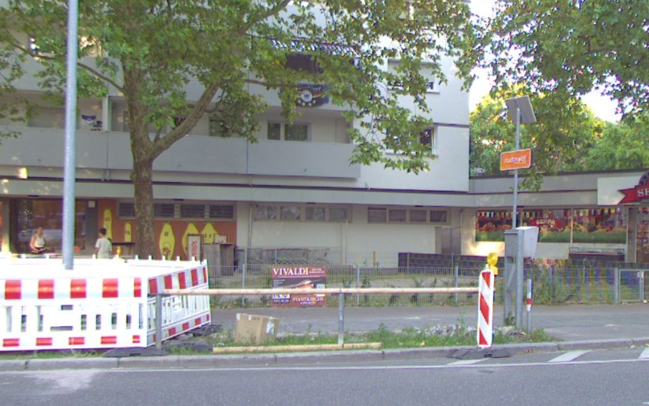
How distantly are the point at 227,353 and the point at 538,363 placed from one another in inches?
158

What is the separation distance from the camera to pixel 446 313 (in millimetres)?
13958

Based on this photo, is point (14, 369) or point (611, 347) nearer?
point (14, 369)

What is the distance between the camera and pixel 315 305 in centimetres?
1506

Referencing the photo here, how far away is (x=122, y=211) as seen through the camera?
28.6 m

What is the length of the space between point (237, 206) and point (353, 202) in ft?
16.6

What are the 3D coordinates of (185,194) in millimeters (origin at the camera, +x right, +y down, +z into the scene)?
(-5247, -316, 27142)

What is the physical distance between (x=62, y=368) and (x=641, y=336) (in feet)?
28.6

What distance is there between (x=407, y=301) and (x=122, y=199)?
53.2 feet

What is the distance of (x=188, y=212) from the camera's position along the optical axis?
2929cm

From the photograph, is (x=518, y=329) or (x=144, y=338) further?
(x=518, y=329)

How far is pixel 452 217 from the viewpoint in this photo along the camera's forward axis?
1265 inches

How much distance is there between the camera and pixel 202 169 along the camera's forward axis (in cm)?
2915

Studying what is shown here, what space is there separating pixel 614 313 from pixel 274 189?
16.0 m

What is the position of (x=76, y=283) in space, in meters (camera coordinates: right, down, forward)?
(-3.20, 1.01, 9.26)

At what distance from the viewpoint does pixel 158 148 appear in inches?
900

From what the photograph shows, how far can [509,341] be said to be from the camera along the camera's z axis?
34.0ft

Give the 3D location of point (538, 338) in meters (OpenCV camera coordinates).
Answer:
(3.31, 2.01, 10.84)

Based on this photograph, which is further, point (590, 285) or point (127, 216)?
point (127, 216)

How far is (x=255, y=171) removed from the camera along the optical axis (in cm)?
2945

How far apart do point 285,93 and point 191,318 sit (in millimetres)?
15847

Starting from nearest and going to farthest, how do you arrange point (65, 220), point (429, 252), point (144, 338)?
point (144, 338) < point (429, 252) < point (65, 220)

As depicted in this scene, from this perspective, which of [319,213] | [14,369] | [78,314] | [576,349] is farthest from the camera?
[319,213]
